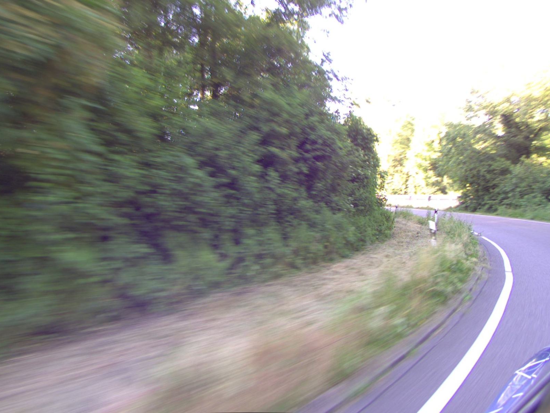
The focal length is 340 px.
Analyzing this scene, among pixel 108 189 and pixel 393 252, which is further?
pixel 393 252

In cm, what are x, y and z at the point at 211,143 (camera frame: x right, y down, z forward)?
(-145, -136, 761)

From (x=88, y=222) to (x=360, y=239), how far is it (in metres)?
10.4

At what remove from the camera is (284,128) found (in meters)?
8.73

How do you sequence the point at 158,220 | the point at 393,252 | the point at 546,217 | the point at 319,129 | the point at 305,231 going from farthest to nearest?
the point at 546,217
the point at 393,252
the point at 319,129
the point at 305,231
the point at 158,220

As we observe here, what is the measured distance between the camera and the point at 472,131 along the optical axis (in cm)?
3336

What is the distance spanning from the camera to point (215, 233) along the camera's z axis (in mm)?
7484

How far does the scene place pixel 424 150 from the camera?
268 ft

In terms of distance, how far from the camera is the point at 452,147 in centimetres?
3434

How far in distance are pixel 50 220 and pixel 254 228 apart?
466 centimetres

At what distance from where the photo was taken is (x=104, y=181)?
18.9 ft

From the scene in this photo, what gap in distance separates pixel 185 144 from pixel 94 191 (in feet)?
9.55

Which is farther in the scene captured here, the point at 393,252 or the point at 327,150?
the point at 393,252

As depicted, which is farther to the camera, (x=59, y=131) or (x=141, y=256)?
(x=141, y=256)

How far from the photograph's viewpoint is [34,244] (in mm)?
4762

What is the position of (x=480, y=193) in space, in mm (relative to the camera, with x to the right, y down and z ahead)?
(20359, -1236, 35460)

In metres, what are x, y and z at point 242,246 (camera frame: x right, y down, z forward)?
(-0.72, 0.84, 7.51)

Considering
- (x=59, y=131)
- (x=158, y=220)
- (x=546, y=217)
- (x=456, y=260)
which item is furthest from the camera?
(x=546, y=217)

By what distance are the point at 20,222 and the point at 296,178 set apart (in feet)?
23.3

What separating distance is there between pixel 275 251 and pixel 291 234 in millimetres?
1607

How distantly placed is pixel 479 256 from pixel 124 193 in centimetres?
913

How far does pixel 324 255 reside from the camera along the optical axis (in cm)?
980

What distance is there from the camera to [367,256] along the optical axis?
10702 mm
